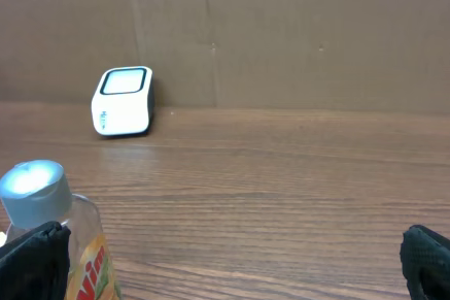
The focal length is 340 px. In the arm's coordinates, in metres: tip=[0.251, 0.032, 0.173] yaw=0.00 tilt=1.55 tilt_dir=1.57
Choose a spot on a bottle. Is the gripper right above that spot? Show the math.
Bottle: pixel (37, 200)
Going straight down, the gripper lands: below the image
Gap right in the image ≈ -0.105 m
Gap up in the image ≈ 0.061 m
Image right, in the arm's axes = (cos(yaw), sin(yaw)) = (cos(0.00), sin(0.00)) = (1.000, 0.000)
Image up, in the arm's axes = (-sin(yaw), cos(yaw)) = (0.000, 1.000)
Move = gap right × image right + gap up × image up = -0.105 × (1.000, 0.000) + 0.061 × (0.000, 1.000) = (-0.105, 0.061) m
New position = tip + move = (0.251, 0.032) + (-0.105, 0.061) = (0.146, 0.093) m
Length of the move = √((-0.105)² + 0.061²) = 0.121 m
Lined up (within 0.02 m)? 0.121 ≥ 0.02, so no
